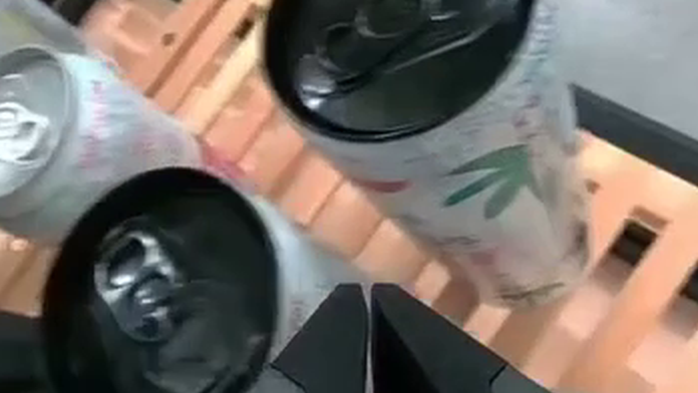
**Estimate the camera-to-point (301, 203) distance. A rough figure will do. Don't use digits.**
twenty-nine centimetres

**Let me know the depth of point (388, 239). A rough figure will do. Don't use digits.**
twenty-eight centimetres

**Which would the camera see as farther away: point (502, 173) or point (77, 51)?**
point (77, 51)

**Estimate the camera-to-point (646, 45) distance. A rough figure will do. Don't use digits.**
one hundred thirty centimetres

